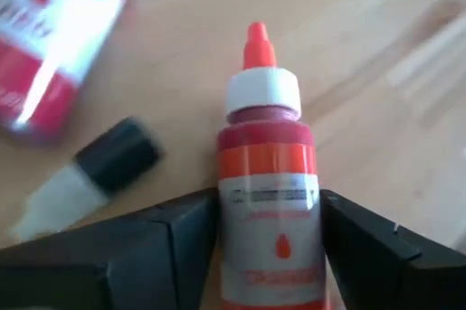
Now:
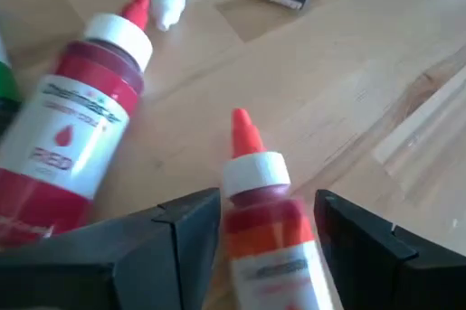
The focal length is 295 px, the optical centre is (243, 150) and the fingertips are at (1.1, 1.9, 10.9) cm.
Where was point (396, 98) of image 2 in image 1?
[413, 20]
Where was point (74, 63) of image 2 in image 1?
out of view
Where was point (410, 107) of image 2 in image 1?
[427, 32]
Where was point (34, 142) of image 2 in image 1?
out of view
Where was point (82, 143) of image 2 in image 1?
[64, 11]
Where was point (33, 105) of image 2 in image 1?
out of view
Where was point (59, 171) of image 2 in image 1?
[35, 36]
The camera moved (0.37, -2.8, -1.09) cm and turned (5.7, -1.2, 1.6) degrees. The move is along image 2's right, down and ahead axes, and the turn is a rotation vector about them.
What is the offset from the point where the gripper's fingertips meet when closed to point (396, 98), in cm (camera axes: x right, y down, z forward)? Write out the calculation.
Match in image 1: (413, 20)
Lens distortion: small
With the camera's turn undone = (413, 20) rotated by (-5.7, 1.2, -1.6) degrees = (411, 48)
Parallax in y = 48 - 98 = -50 px
Pixels from centre = 48 - 150 = -102 px
Depth = (focal length * move down - pixels from centre * move ahead) / parallax = (295 * (-2.8) - (-102) * (-1.09)) / (-50) = (-826 - 111.18) / (-50) = -937.18 / (-50) = 18.7 cm
Right of the camera = (x - centre x) * depth / focal length = (396 - 243) * 18.7 / 295 = 9.7 cm
Down from the camera = (y - centre y) * depth / focal length = (98 - 150) * 18.7 / 295 = -3.3 cm
From the fingertips = (right, down, depth) - fingertips = (9.7, -3.3, 18.7) - (1.1, 1.9, 10.9) = (8.6, -5.2, 7.8) cm
Between the fingers? no
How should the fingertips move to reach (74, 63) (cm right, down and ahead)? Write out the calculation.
Match in image 1: out of view, so can't triangulate
Estimated depth ~ 10.7 cm
Right of the camera = (x - centre x) * depth / focal length = (74 - 243) * 10.7 / 295 = -6.1 cm
Down from the camera = (y - centre y) * depth / focal length = (63 - 150) * 10.7 / 295 = -3.2 cm
From the fingertips = (right, down, depth) - fingertips = (-6.1, -3.2, 10.7) - (1.1, 1.9, 10.9) = (-7.2, -5.1, -0.2) cm
Between the fingers? no
